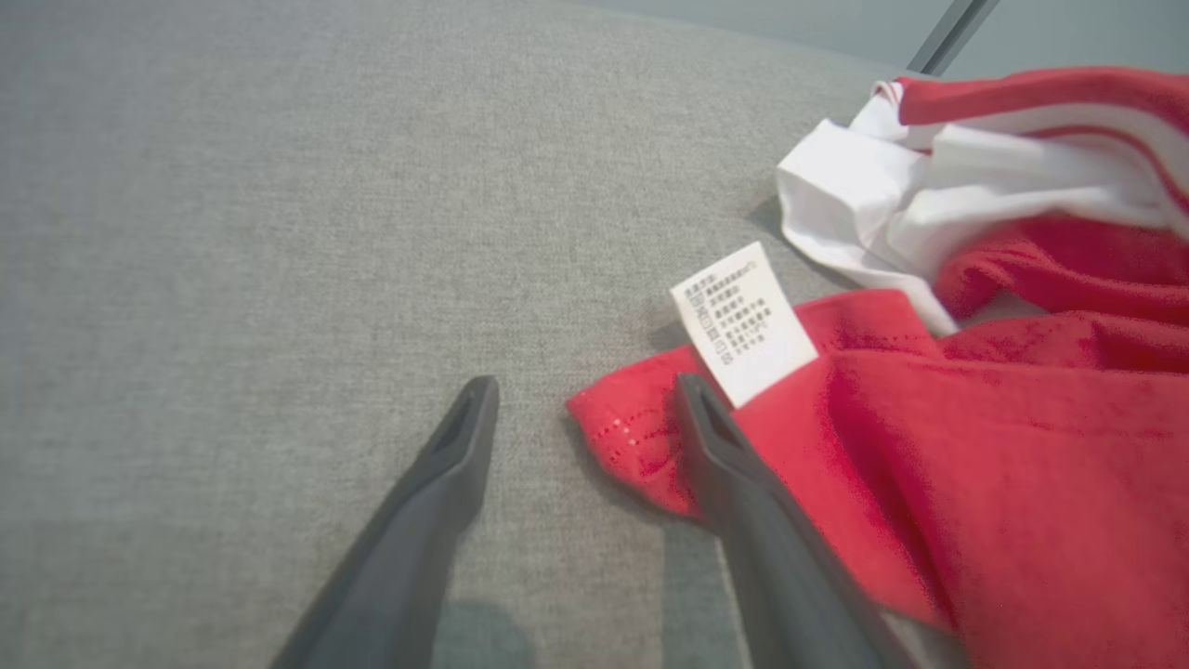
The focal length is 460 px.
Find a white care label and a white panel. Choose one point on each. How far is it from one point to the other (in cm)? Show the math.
White care label: pixel (742, 321), depth: about 10.8 cm
White panel: pixel (855, 203), depth: about 13.0 cm
Offset across the image: about 5.2 cm
Depth offset = 13.0 - 10.8 = 2.2 cm
Total distance = sqrt(offset across the image^2 + depth offset^2) = sqrt(5.2^2 + 2.2^2) = 5.6 cm
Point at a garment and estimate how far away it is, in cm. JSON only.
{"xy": [974, 447], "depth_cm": 8.8}
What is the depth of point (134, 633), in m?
0.073
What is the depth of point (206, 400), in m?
0.095
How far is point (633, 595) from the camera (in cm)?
9.1
